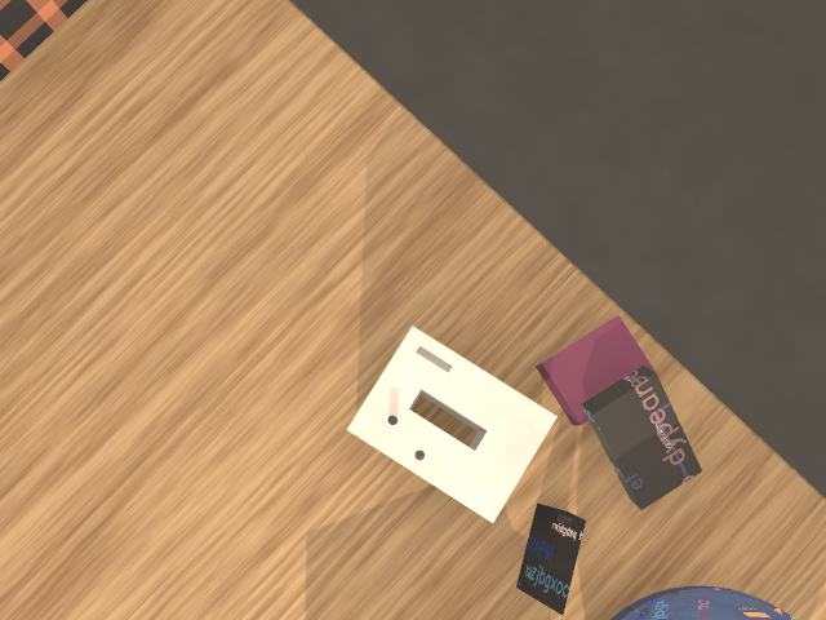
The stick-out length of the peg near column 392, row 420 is 0.7 centimetres.
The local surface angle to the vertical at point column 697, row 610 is 38°.
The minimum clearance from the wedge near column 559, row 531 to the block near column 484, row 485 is 2.6 centimetres.
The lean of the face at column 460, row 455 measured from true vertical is 90°.
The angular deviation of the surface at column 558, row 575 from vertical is 17°.
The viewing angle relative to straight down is 8°.
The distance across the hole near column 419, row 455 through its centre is 0.6 centimetres.
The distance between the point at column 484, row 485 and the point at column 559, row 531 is 6.6 centimetres.
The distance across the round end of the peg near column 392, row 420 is 0.5 centimetres.
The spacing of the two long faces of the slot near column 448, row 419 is 1.3 centimetres.
